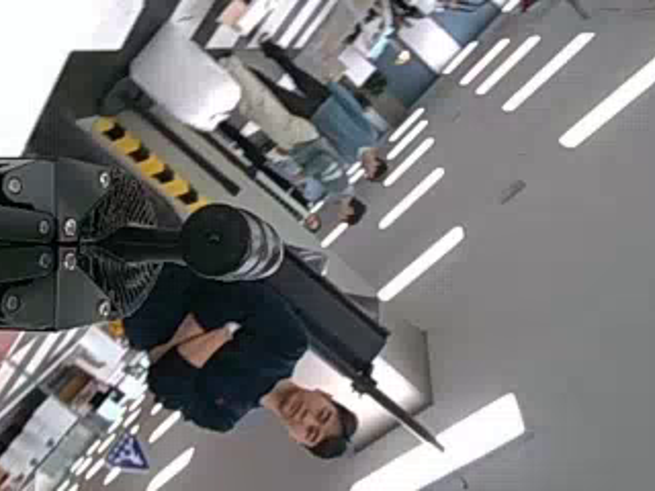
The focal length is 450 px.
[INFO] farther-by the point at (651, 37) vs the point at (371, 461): 1.41 m
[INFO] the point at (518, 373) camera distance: 2.52 m
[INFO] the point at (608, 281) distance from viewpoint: 2.51 m
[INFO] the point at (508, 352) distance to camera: 2.71 m
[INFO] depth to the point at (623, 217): 2.79 m
